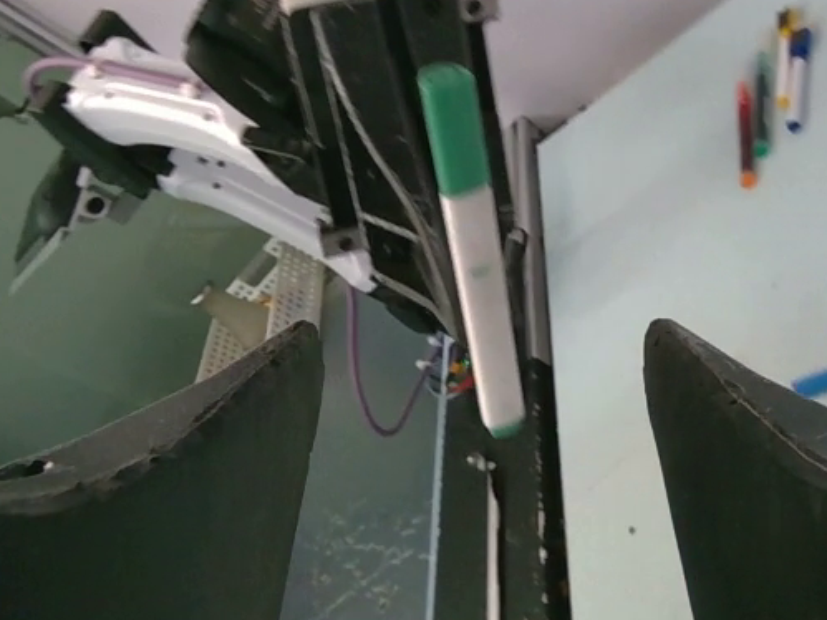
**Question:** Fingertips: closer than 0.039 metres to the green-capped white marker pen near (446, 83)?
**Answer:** No.

